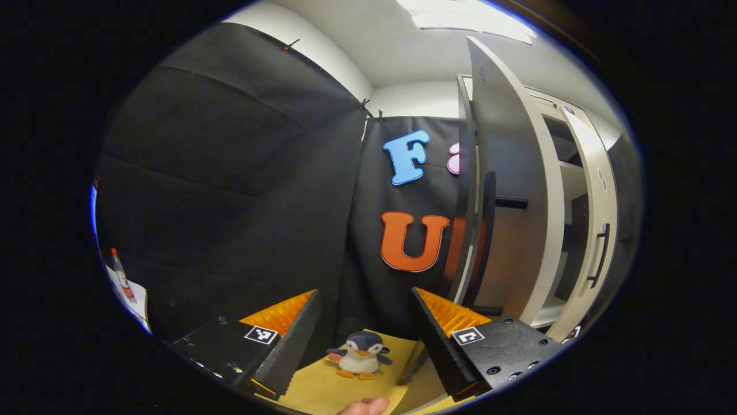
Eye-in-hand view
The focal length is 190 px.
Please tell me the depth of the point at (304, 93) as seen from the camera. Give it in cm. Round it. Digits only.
59

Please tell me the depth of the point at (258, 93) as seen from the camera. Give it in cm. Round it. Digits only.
42

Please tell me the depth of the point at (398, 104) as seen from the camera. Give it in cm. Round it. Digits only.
153

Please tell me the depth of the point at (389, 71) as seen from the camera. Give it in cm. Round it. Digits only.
145

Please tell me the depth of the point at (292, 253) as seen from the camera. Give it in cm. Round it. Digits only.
62

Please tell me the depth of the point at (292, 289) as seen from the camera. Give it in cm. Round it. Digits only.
62

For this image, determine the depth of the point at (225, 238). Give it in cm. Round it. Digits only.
42

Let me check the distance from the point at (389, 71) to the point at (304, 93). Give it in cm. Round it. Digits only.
153

